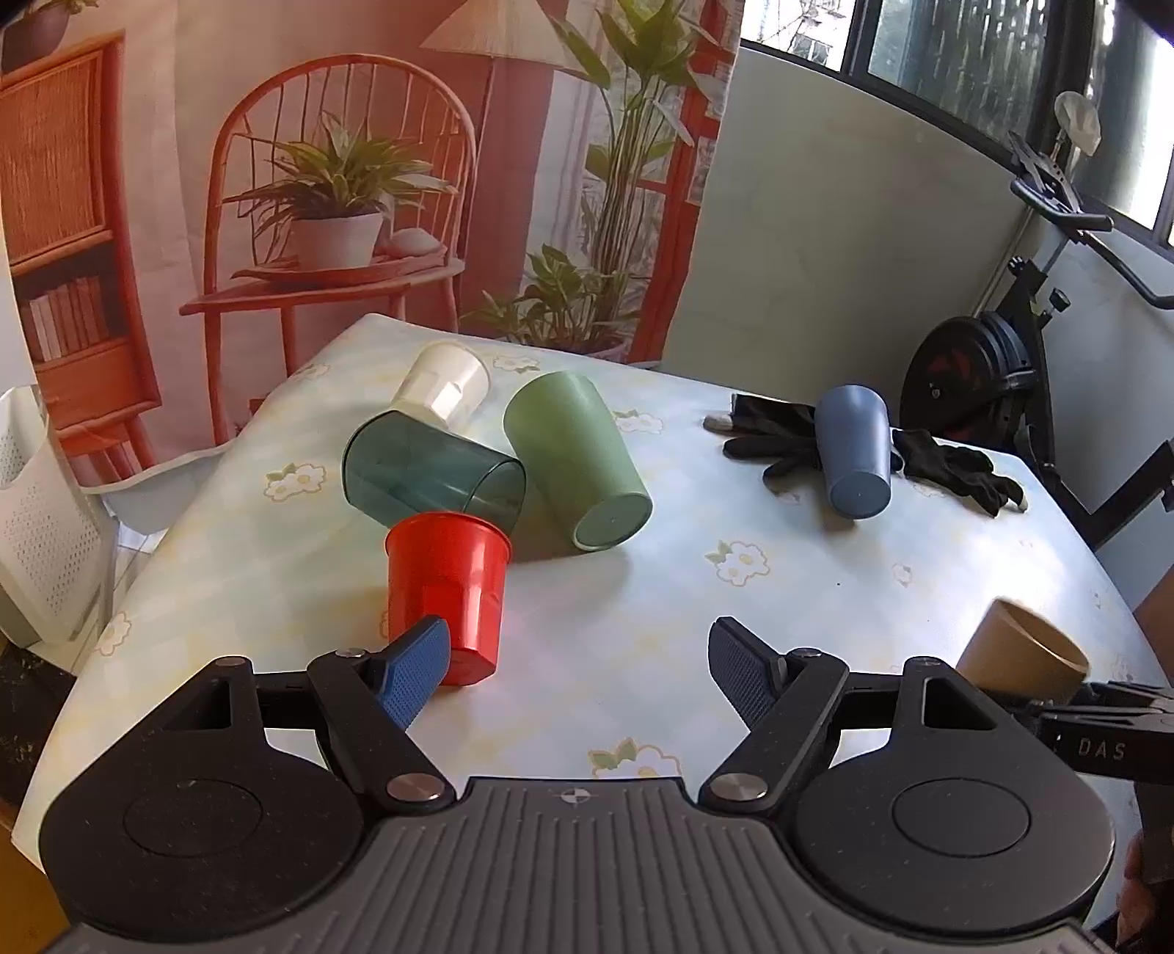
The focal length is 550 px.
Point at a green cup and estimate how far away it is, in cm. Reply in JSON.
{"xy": [580, 459], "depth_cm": 31.7}
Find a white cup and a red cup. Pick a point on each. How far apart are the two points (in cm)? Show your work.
White cup: pixel (443, 381), depth ≈ 36.2 cm
Red cup: pixel (447, 587), depth ≈ 23.2 cm
Offset in the image plane ≈ 12.3 cm
Depth offset = 36.2 - 23.2 = 13.0 cm
Total distance = √(offset in the image plane² + depth offset²) = √(12.3² + 13.0²) = 17.9 cm
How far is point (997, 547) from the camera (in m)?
0.412
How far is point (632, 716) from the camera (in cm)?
25.4
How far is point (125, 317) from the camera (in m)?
0.537
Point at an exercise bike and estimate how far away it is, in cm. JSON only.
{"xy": [983, 368], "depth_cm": 102.2}
